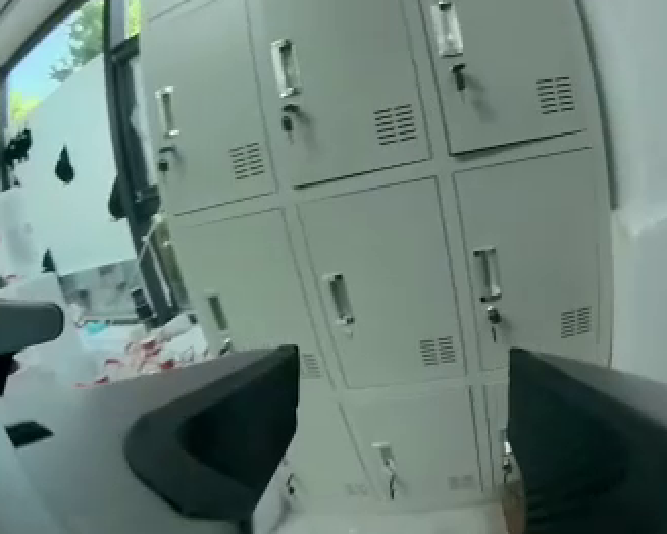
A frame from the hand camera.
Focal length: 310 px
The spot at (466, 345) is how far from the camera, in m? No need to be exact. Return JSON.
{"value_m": 0.59}
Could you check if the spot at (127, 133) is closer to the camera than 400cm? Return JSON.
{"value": true}
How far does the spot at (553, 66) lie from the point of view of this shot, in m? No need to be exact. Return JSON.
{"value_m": 0.36}
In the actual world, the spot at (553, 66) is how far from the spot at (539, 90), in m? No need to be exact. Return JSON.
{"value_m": 0.06}
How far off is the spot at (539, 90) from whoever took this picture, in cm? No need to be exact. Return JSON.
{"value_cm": 39}
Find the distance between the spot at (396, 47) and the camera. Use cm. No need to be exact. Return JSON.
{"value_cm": 43}
